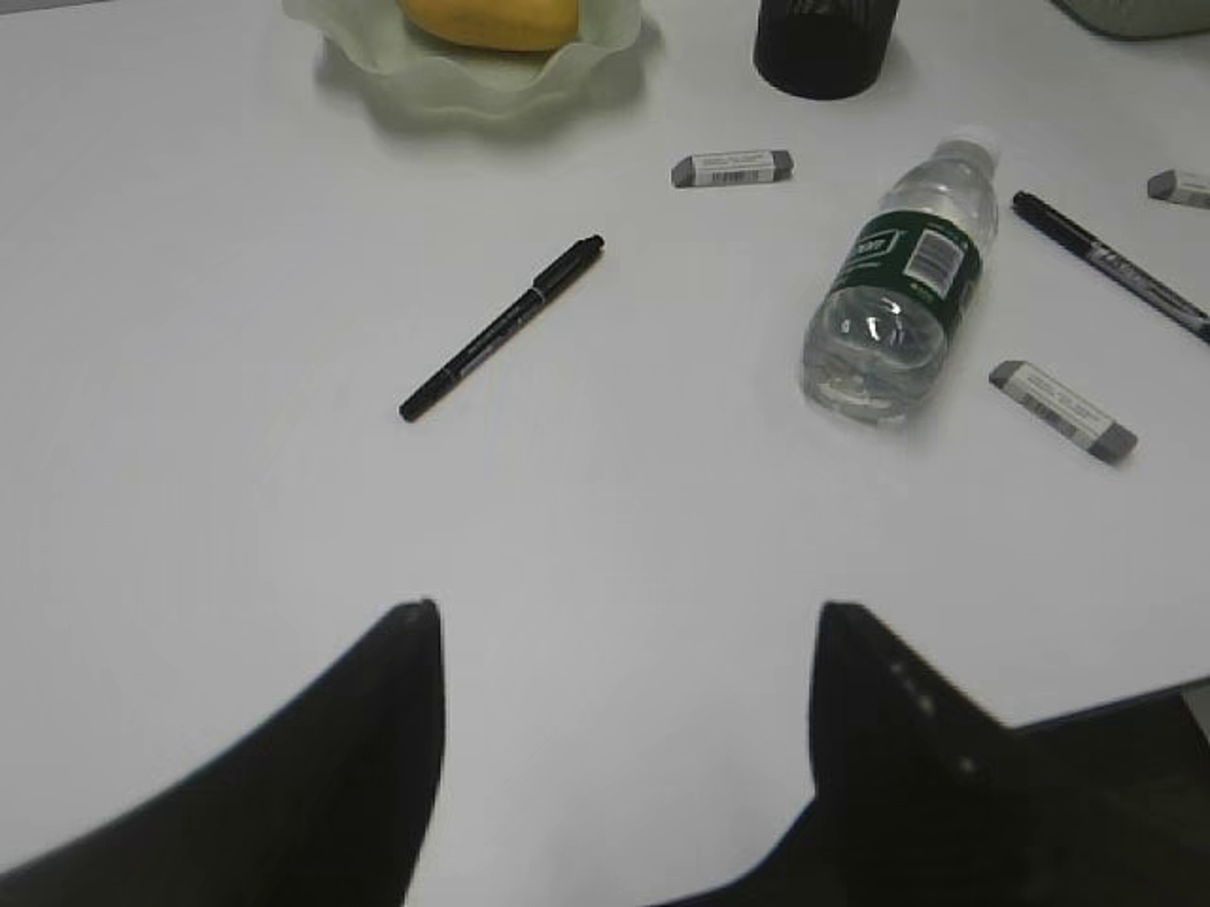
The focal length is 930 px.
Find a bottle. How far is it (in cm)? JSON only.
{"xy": [880, 335], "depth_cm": 39.1}
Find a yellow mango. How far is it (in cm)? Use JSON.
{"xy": [553, 27], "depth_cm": 55.0}
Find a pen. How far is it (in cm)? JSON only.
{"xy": [573, 263], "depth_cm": 46.7}
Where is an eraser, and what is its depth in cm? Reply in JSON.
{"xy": [1055, 405], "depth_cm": 41.8}
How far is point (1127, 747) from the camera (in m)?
0.348
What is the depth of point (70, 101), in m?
0.552
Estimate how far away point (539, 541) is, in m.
0.387
